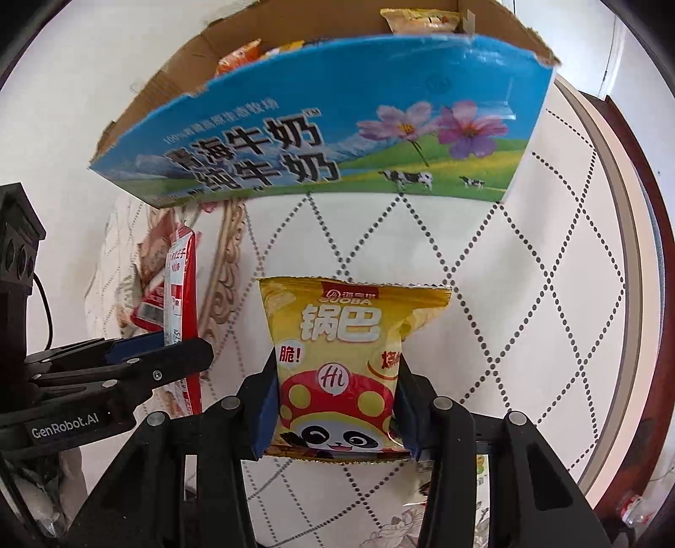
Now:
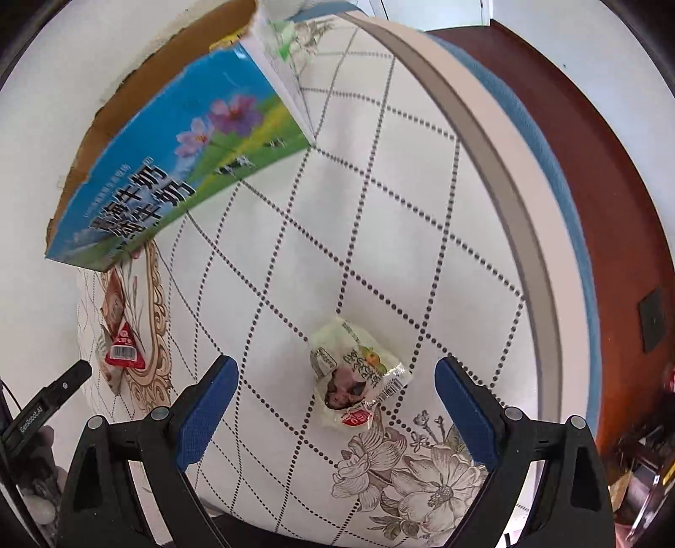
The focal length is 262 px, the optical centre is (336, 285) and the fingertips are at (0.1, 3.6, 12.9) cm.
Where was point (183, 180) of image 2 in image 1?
[336, 160]
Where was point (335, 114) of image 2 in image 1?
[529, 179]
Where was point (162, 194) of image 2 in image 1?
[294, 161]
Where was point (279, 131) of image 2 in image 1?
[490, 175]
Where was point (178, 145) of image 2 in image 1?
[371, 118]
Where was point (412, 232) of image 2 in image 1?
[557, 355]
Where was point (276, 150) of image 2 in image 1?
[466, 188]
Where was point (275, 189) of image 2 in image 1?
[444, 232]
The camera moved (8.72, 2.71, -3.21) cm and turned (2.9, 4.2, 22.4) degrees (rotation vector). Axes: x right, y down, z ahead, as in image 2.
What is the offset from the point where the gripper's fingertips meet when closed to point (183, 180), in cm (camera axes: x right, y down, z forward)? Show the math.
In image 1: (336, 160)
Lens distortion: too large to triangulate
Depth ≈ 17.1 cm
Right of the camera ≈ -12.3 cm
Down from the camera ≈ -8.4 cm
Offset = (right, down, depth) − fingertips = (-12.3, -8.4, 17.1) − (0.1, 3.6, 12.9) = (-12.4, -12.0, 4.2) cm
Between the fingers? no
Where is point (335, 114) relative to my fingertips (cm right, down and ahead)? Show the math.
In image 1: (529, 179)
Lens distortion: too large to triangulate
Depth ≈ 17.3 cm
Right of the camera ≈ -0.1 cm
Down from the camera ≈ -13.5 cm
Offset = (right, down, depth) − fingertips = (-0.1, -13.5, 17.3) − (0.1, 3.6, 12.9) = (-0.2, -17.1, 4.4) cm
Between the fingers? no
